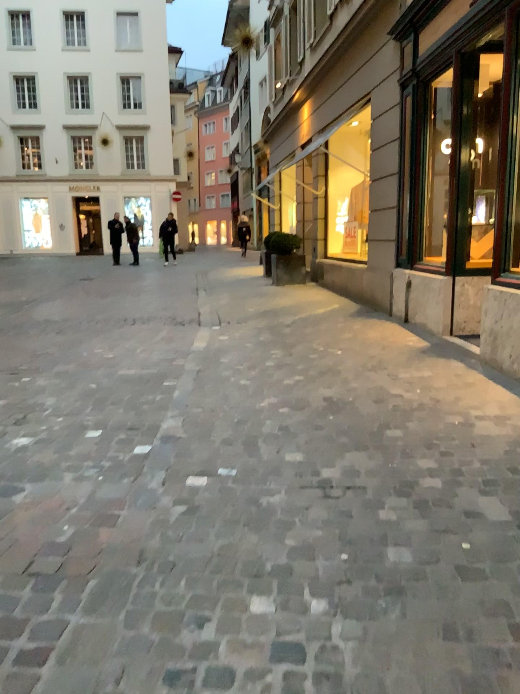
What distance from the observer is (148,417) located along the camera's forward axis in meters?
3.64

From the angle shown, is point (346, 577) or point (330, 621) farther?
point (346, 577)

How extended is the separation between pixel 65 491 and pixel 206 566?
0.94m

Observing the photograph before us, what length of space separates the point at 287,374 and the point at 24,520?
2547 millimetres

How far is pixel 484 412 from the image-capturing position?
363 centimetres

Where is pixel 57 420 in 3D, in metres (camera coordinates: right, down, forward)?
(-1.27, 0.51, 3.63)

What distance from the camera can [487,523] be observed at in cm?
233

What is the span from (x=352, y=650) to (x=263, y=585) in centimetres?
40

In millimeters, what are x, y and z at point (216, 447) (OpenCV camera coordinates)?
(-233, 594, 3178)

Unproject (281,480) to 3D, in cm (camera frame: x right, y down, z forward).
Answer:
(11, 68, 279)

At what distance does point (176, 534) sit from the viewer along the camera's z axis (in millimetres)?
2299

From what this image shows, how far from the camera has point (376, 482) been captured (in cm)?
273

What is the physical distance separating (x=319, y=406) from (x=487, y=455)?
46.5 inches

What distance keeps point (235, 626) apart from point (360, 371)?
309 cm

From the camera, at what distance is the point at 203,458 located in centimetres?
303

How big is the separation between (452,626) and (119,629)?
3.35 ft

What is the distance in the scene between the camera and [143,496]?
262 centimetres

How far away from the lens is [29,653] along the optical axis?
5.49ft

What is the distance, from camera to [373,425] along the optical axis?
137 inches
